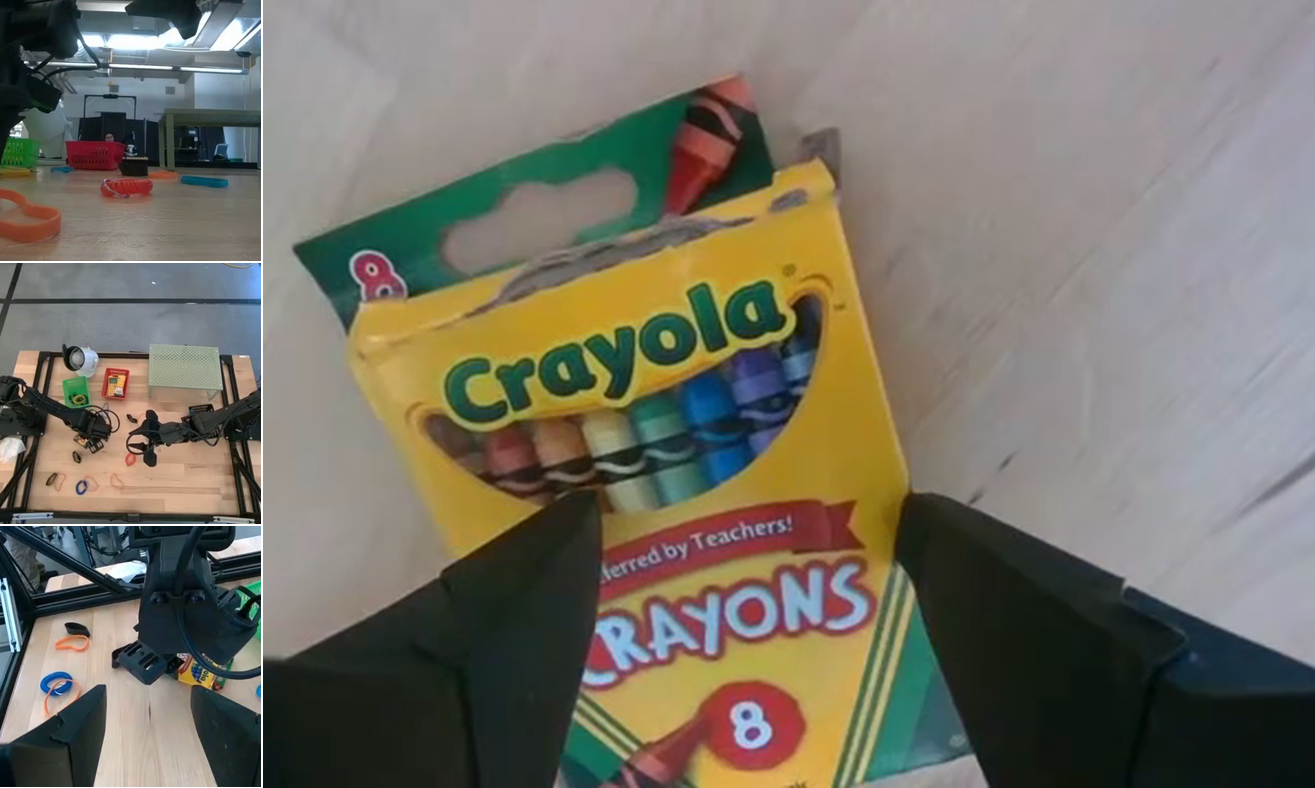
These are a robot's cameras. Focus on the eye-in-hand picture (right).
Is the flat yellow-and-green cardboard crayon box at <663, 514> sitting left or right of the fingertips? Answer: left
